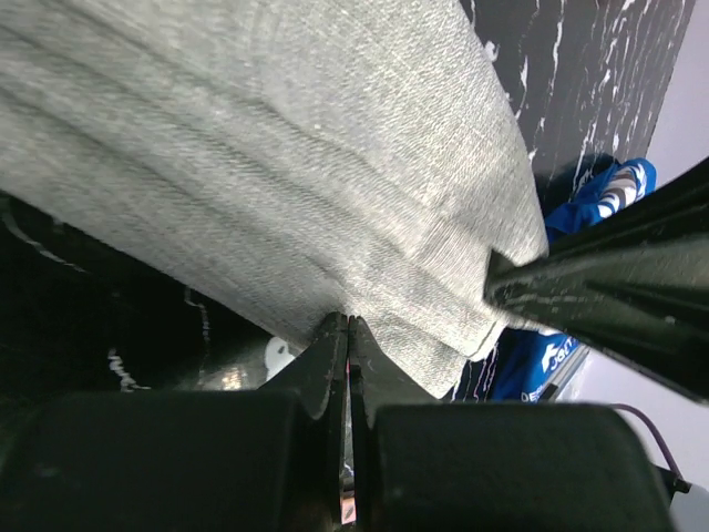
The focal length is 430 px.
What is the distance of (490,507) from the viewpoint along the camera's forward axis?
0.030m

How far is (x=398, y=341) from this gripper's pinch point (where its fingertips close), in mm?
22

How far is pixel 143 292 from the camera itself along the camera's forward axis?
0.099 metres

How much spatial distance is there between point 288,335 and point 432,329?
0.060 meters

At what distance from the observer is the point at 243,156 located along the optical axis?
0.097 meters

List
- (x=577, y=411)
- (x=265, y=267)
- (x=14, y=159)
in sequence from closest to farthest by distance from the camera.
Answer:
(x=577, y=411) < (x=14, y=159) < (x=265, y=267)

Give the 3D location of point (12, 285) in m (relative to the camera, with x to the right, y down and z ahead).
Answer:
(-0.064, 0.003, 0.080)

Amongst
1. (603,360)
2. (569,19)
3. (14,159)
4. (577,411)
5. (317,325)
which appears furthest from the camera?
(603,360)

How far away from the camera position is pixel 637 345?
0.150 metres

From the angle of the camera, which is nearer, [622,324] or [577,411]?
[577,411]

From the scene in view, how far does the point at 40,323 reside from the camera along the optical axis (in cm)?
8.5

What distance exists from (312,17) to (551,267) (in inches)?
4.29

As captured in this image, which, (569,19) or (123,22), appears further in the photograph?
(569,19)

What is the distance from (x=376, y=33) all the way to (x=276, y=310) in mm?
78

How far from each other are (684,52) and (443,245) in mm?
559

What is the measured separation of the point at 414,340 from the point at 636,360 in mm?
77

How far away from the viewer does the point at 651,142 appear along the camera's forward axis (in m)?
0.544

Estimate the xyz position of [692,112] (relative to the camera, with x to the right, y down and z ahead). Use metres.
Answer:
(0.404, -0.189, 0.512)

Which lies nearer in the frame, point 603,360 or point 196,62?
point 196,62

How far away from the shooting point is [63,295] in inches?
3.42

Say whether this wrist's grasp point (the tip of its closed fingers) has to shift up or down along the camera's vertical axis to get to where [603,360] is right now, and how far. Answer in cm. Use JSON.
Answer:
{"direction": "down", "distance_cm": 12.7}

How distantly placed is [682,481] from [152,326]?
45.8 centimetres

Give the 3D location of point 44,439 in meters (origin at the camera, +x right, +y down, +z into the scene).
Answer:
(-0.023, 0.013, 0.032)

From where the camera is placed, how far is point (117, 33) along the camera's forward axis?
2.87 inches

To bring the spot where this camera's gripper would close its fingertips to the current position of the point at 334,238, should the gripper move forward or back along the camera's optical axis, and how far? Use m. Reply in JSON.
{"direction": "back", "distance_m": 0.027}

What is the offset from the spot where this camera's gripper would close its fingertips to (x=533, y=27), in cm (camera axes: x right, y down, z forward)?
(8.6, -13.4, 5.3)

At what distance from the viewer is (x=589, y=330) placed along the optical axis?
0.511 feet
